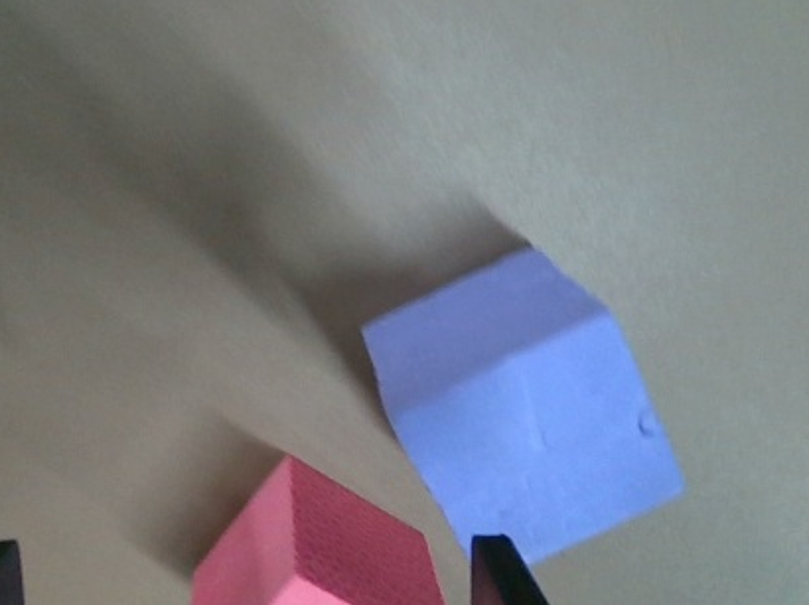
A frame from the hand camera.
(1) Edge to edge, how wide is the light blue cube (centimetres)? Number only.
Solution: 5.9
